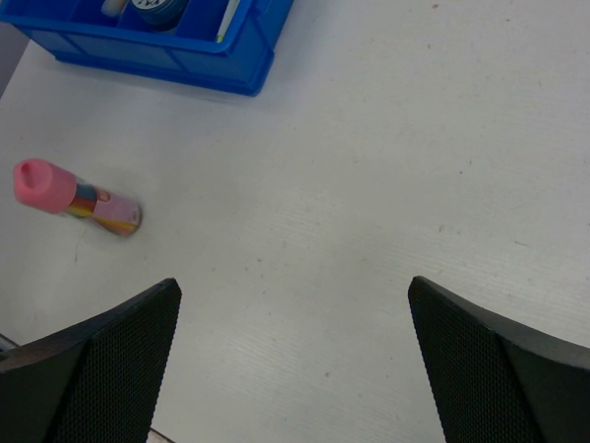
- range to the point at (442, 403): 11 cm
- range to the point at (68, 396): 8 cm
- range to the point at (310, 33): 44 cm
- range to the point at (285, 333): 35 cm
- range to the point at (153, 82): 49 cm
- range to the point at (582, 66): 34 cm
